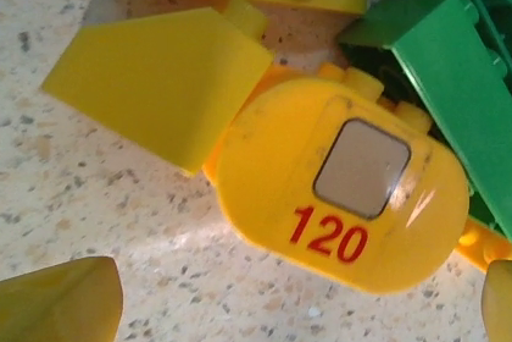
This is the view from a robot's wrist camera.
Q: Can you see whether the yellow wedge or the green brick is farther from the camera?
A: The green brick.
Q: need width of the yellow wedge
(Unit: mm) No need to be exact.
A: 29 mm.
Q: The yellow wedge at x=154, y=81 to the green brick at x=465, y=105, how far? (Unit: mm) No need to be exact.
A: 68 mm.
